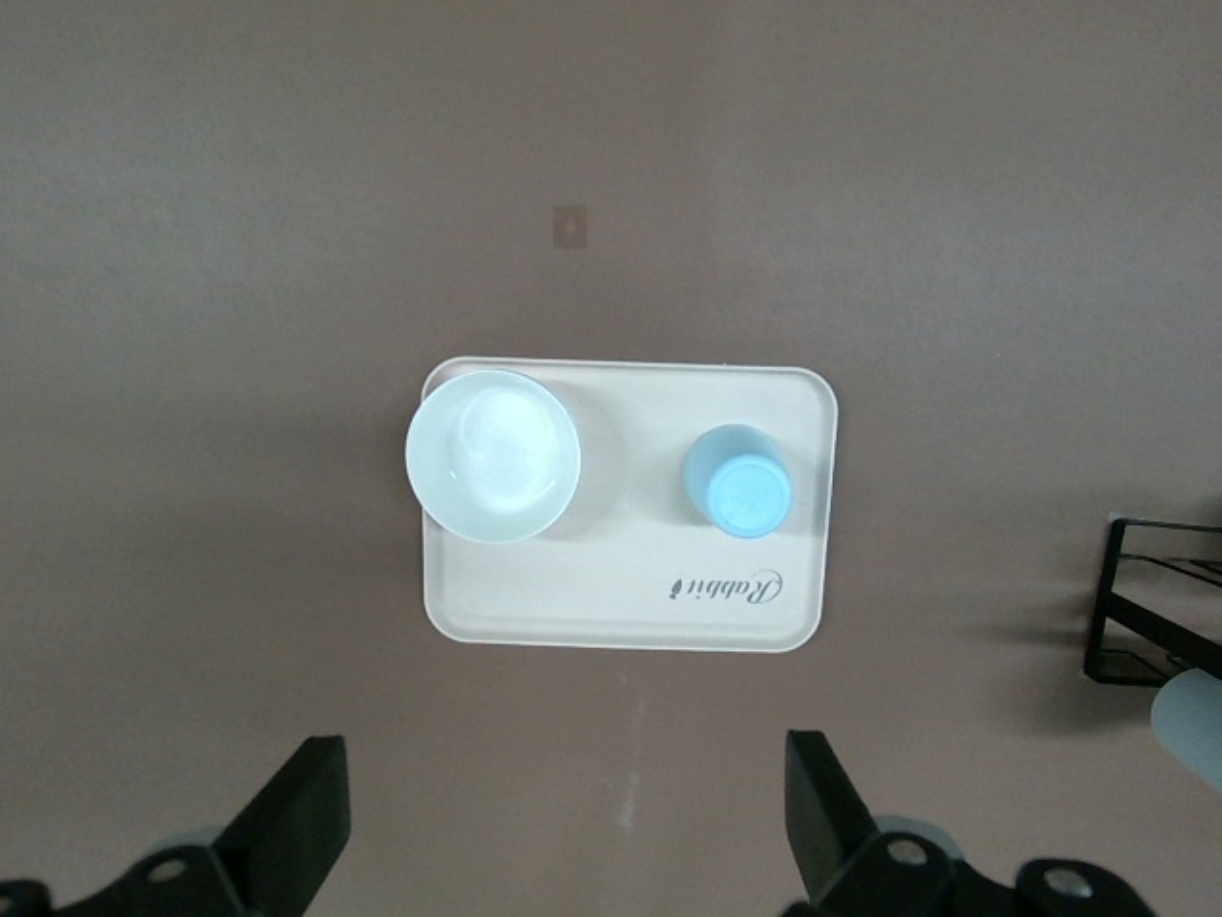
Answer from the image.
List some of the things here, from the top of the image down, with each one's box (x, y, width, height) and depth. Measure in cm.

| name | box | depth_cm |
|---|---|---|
| white rectangular tray | [424, 357, 414, 294] | 57.5 |
| white bowl | [405, 371, 175, 172] | 54.4 |
| light blue cup | [684, 424, 108, 115] | 47.1 |
| black metal rack | [1085, 518, 137, 168] | 58.1 |

